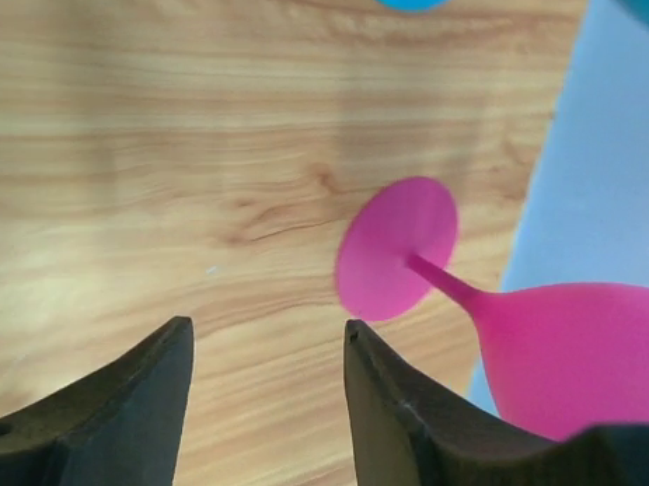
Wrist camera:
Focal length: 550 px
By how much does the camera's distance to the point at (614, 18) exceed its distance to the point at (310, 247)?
5.5 cm.
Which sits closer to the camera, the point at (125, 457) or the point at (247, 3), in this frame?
The point at (125, 457).
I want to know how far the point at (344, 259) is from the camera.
24.5 cm.
